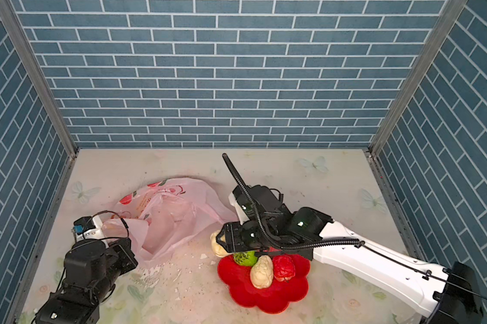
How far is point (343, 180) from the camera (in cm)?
116.2
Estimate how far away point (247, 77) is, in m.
1.033
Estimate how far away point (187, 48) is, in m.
0.953
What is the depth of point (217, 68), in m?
1.001
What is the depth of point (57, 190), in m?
1.168
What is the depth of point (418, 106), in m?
1.029
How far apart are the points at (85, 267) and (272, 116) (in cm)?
84.5
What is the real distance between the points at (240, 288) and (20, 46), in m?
0.934
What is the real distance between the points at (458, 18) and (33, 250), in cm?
140.8
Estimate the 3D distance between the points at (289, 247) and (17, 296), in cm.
82.1
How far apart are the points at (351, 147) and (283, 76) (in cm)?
45.3
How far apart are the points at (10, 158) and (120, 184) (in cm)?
34.6
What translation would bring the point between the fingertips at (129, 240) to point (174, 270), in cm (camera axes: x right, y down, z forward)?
8.7, 12.0, 16.2
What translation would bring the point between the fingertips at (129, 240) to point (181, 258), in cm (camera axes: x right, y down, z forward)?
10.5, 9.2, 18.7
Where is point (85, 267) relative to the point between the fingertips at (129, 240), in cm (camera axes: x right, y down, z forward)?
-1.3, 0.0, -23.4
